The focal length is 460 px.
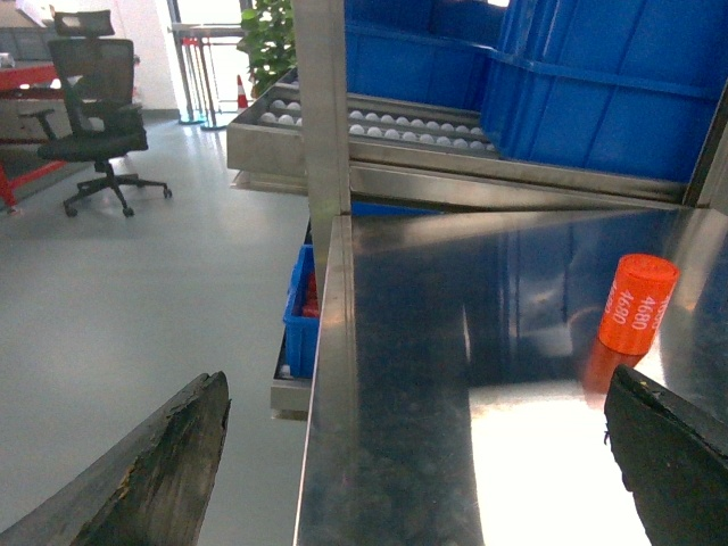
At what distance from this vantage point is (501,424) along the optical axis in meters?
0.356

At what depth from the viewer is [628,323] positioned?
40.9cm

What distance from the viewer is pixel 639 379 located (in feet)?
0.296

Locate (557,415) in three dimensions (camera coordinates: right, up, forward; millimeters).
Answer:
(147, -107, 361)

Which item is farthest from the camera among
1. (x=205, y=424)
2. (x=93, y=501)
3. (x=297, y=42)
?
(x=297, y=42)

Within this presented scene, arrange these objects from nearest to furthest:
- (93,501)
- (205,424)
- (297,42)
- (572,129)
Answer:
(93,501) → (205,424) → (297,42) → (572,129)

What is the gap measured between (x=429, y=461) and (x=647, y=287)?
0.239 meters

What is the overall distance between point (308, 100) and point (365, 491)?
51.7cm

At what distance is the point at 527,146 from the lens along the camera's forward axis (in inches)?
31.26

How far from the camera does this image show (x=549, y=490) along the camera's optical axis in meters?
0.306

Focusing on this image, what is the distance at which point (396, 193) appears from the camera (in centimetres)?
73.1

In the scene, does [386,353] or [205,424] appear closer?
[205,424]

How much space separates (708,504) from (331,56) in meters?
0.634

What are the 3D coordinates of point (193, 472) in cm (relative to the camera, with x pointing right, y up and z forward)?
(-3.4, -3.6, 8.5)

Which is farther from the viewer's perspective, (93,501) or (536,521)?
(536,521)

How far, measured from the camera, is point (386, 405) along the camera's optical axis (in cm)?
36.9

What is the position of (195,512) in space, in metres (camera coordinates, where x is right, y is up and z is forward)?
(-0.034, -0.044, 0.087)

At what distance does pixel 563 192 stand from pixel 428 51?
615 mm

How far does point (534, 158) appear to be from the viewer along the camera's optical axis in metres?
0.806

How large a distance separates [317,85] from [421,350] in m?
0.402

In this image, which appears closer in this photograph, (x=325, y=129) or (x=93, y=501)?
(x=93, y=501)

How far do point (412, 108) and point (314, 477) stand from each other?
3.366 feet

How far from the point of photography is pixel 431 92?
1.197 metres
